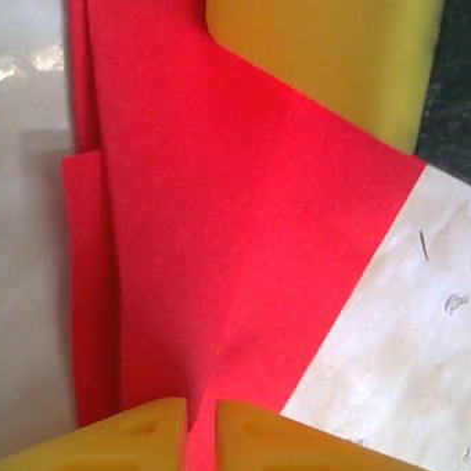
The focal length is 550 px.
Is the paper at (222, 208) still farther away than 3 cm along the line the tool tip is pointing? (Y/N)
N
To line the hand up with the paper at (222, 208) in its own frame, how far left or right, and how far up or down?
right by 0.3 cm, up by 3.4 cm
